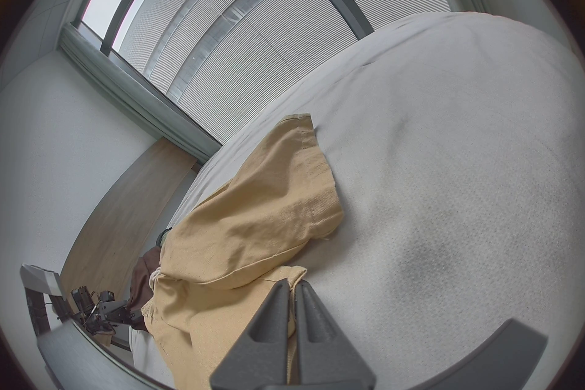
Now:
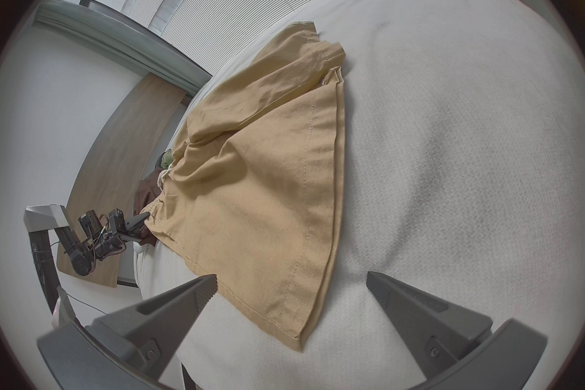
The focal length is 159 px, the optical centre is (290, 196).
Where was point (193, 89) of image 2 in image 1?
[203, 157]
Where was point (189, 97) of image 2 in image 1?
[200, 165]
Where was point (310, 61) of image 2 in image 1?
[291, 219]
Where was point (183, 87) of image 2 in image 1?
[194, 154]
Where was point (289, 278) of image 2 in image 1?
out of view
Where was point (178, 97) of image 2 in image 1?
[188, 164]
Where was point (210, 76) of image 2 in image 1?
[219, 146]
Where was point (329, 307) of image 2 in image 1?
out of view
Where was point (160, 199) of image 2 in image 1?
[151, 297]
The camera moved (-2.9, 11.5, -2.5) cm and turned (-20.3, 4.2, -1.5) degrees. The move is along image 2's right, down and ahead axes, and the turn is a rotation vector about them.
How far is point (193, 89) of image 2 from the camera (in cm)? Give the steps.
Same point in image 1: (203, 157)
Lens distortion: too large to triangulate
Depth by eye ≈ 105.2 cm
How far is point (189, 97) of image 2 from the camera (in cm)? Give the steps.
Same point in image 1: (200, 165)
Lens distortion: too large to triangulate
Depth by eye ≈ 110.9 cm
